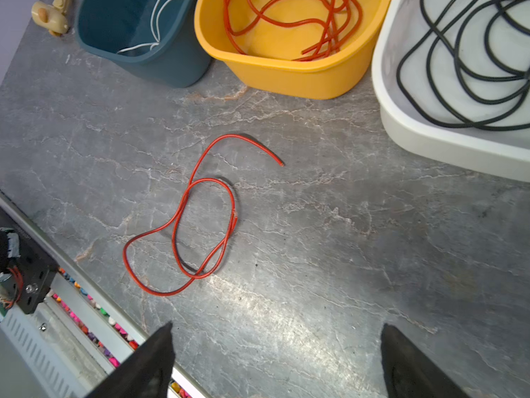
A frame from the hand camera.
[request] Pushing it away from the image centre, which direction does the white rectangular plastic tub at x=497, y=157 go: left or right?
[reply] right
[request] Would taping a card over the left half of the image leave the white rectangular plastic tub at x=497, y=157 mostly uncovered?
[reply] yes
